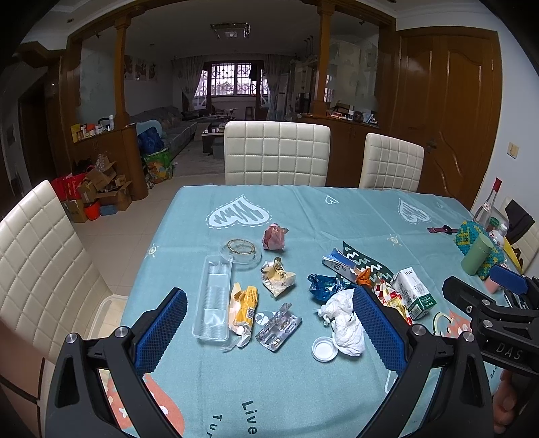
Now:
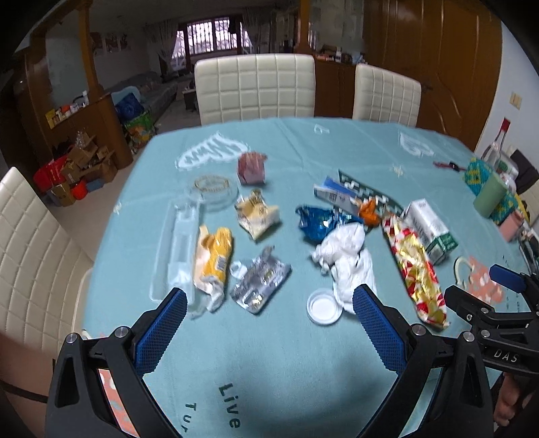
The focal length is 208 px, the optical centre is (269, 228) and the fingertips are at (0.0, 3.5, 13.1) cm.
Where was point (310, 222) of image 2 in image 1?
[318, 287]
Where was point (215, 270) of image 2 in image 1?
[246, 318]
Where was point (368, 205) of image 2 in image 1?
[364, 273]
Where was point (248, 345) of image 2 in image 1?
[267, 374]
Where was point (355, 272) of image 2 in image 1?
[349, 325]
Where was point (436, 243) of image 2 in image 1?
[416, 303]
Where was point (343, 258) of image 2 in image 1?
[341, 315]
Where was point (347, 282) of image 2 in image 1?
[342, 332]
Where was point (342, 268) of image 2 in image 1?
[339, 322]
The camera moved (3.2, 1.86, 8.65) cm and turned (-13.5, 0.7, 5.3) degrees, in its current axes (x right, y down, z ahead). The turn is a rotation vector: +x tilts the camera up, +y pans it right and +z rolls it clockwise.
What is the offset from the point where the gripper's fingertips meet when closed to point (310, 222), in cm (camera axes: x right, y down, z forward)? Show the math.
In image 1: (318, 287)
Lens distortion: too large to triangulate
Depth by eye ≈ 26.5 cm
Right of the camera = (x − centre x) × depth / focal length = (310 − 269) × 26.5 / 208 = 5.2 cm
Down from the camera = (y − centre y) × depth / focal length = (222 − 228) × 26.5 / 208 = -0.8 cm
Offset = (right, down, depth) − fingertips = (5.2, -0.8, 26.5) − (0.0, 3.5, 13.1) = (5.2, -4.3, 13.4) cm
Between the fingers? no
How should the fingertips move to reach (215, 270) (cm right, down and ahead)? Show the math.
In image 1: (246, 318)
Lens distortion: small
Corrected for the turn = (246, 318) rotated by (13.5, -0.7, -5.3) degrees = (251, 266)
Shift in x = 251 − 215 = 36 px
Pixels from centre = 251 − 269 = -18 px
Depth = (focal length × move right − pixels from centre × move ahead) / shift = (208 × 3.2 − (-18) × 8.65) / 36 = (665.6 − (-155.7)) / 36 = 821.3 / 36 = 22.8 cm
Right of the camera ≈ -6.1 cm
Down from the camera ≈ 4.8 cm
Offset = (right, down, depth) − fingertips = (-6.1, 4.8, 22.8) − (0.0, 3.5, 13.1) = (-6.1, 1.3, 9.7) cm
Between the fingers? no
